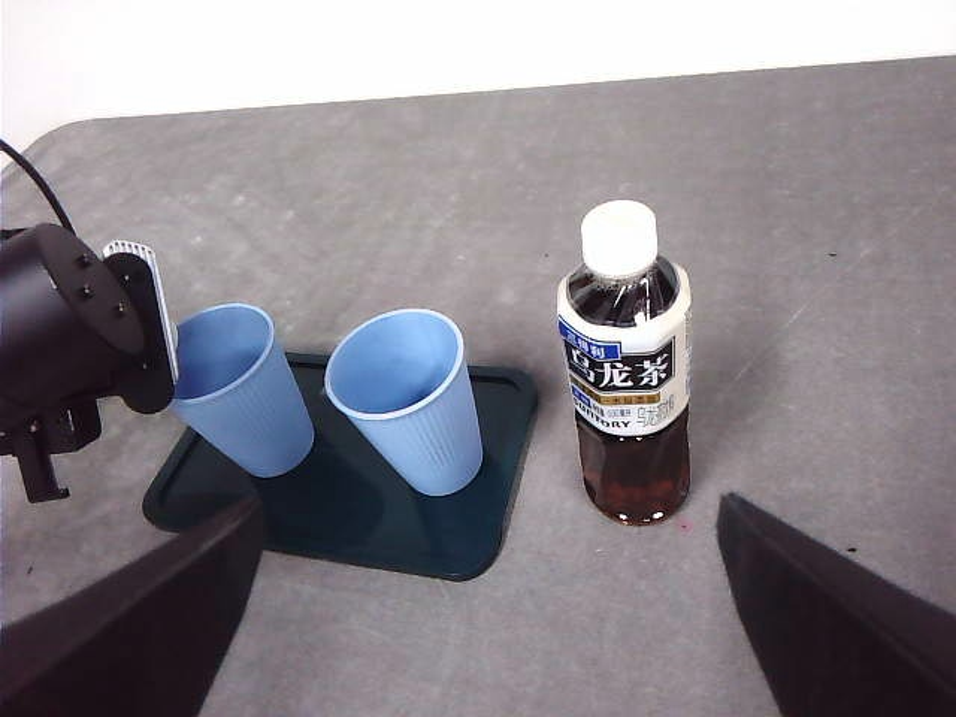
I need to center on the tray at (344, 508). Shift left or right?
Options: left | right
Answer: left
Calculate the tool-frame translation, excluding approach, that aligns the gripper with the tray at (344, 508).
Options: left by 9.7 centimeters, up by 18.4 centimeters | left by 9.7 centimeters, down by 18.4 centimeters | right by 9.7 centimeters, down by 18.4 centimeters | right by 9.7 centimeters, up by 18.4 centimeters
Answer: left by 9.7 centimeters, down by 18.4 centimeters
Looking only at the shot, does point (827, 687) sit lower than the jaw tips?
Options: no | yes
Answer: yes
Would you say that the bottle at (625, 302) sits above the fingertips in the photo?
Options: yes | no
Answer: yes
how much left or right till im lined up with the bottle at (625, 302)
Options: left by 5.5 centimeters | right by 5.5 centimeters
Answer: right by 5.5 centimeters
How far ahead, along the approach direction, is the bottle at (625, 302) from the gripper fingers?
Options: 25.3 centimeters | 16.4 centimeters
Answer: 16.4 centimeters
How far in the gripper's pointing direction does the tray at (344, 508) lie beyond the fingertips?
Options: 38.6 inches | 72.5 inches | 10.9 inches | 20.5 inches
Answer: 10.9 inches
